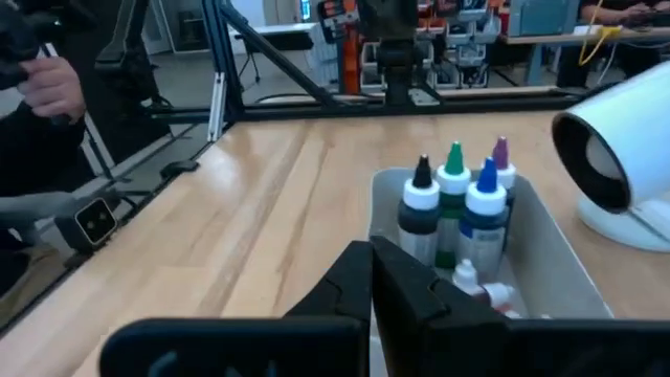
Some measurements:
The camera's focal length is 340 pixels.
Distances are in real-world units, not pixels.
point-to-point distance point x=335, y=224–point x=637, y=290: 0.279 m
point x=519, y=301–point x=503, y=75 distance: 3.495 m
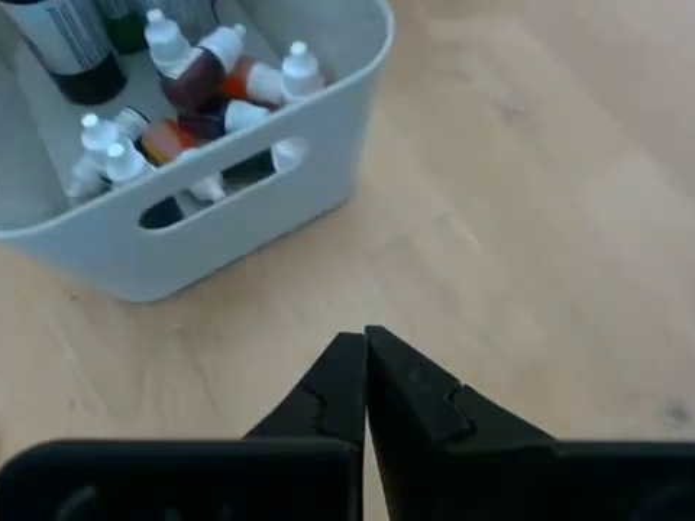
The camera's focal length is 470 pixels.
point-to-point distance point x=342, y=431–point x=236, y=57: 0.189 m
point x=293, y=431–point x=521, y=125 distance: 0.209 m
